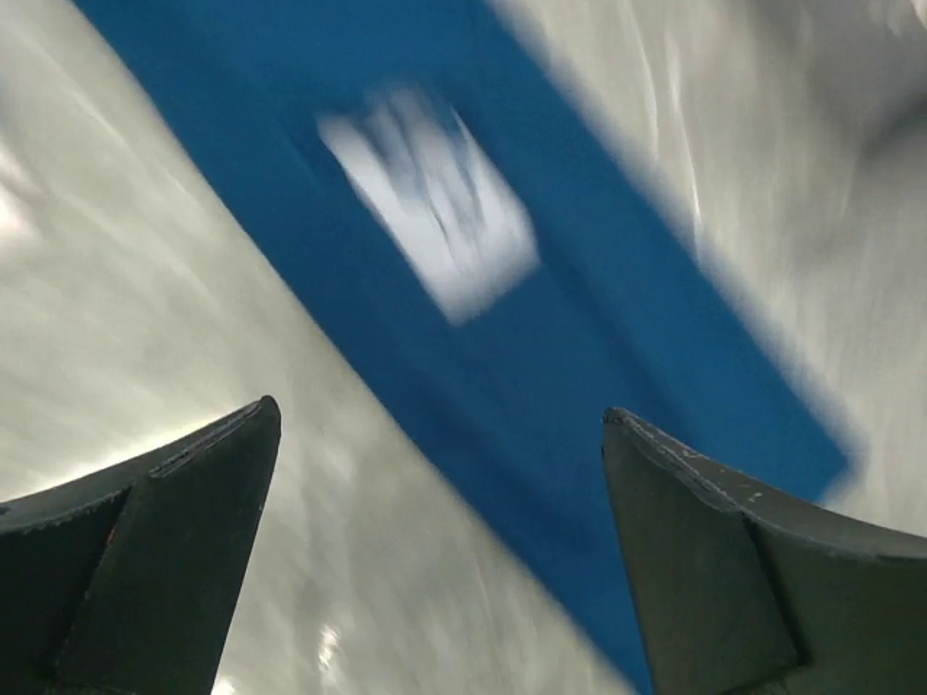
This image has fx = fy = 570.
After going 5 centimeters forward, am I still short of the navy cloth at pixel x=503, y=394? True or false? true
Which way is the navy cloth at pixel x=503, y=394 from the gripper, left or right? Confirmed: right.
